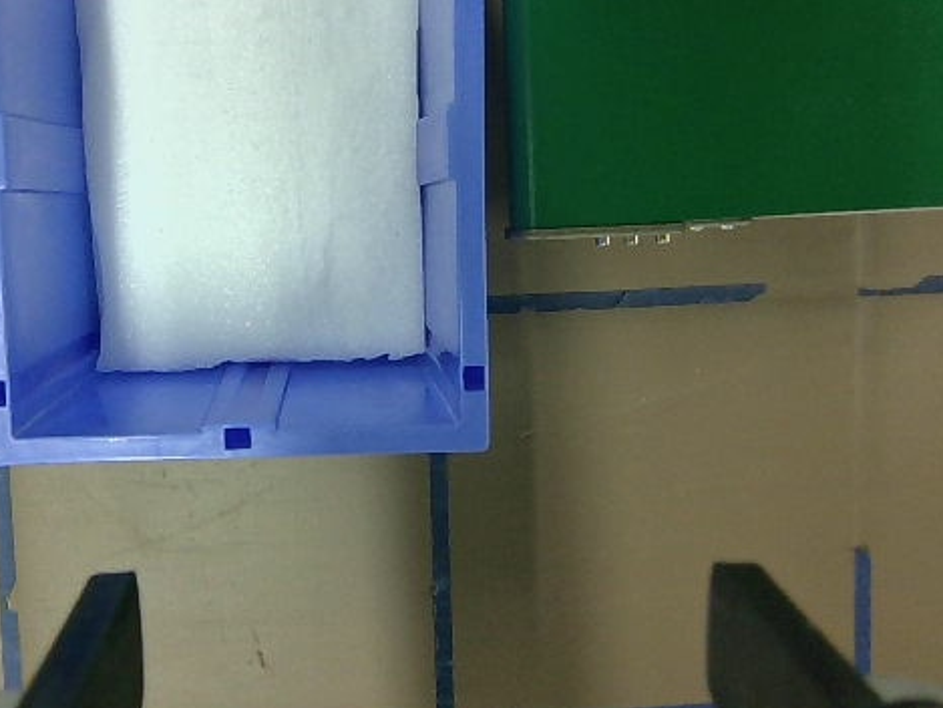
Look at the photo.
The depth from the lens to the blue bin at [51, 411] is 40.7 cm.
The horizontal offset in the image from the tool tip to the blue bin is 14.3 cm left.
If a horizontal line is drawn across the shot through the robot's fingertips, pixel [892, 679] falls below it.
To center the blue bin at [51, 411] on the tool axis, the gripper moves 14.3 cm left and 3.7 cm down.
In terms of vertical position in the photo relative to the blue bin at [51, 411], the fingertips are further down.
